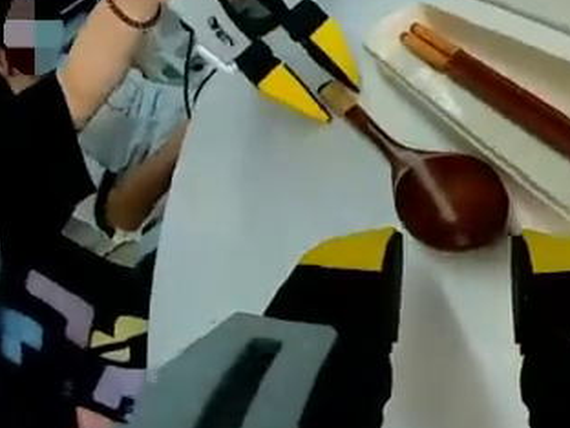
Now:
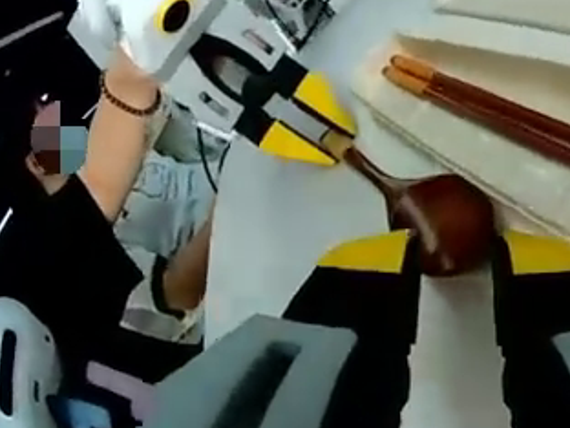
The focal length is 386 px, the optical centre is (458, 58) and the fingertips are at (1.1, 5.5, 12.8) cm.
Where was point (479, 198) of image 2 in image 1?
[495, 182]
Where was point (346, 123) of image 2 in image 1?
[355, 79]
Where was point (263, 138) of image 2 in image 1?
[264, 77]
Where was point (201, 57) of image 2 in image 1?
out of view
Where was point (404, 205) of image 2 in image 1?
[418, 175]
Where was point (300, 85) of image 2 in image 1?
[317, 30]
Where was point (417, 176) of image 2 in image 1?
[428, 148]
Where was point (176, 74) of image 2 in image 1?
out of view
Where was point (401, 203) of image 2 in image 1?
[410, 173]
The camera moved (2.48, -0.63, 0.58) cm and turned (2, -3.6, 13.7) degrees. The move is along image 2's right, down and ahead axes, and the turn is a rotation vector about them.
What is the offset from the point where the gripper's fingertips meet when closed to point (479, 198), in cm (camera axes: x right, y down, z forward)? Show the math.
Match in image 1: (495, 182)
Lens distortion: small
Without the rotation = (495, 182) rotated by (-2, 3.6, -13.7) degrees = (551, 183)
Parallax in x = 551 - 479 = 72 px
Pixels from centre = 551 - 458 = 93 px
Depth = (focal length * move right - pixels from centre * move ahead) / parallax = (386 * 2.48 - 93 * 0.58) / 72 = (957.28 - 53.94) / 72 = 903.34 / 72 = 12.5 cm
Right of the camera ≈ 0.7 cm
Down from the camera ≈ 4.7 cm
Offset = (right, down, depth) - fingertips = (0.7, 4.7, 12.5) - (1.1, 5.5, 12.8) = (-0.4, -0.8, -0.3) cm
Between the fingers? yes
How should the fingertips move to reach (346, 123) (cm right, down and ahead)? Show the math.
Match in image 1: (355, 79)
Lens distortion: small
Without the rotation = (355, 79) rotated by (-2, 3.6, -13.7) degrees = (389, 113)
Parallax in x = 389 - 346 = 43 px
Pixels from centre = 389 - 458 = -69 px
Depth = (focal length * move right - pixels from centre * move ahead) / parallax = (386 * 2.48 - (-69) * 0.58) / 43 = (957.28 - (-40.02)) / 43 = 997.3 / 43 = 23.2 cm
Right of the camera ≈ -7.0 cm
Down from the camera ≈ 4.0 cm
Offset = (right, down, depth) - fingertips = (-7.0, 4.0, 23.2) - (1.1, 5.5, 12.8) = (-8.1, -1.5, 10.4) cm
Between the fingers? no
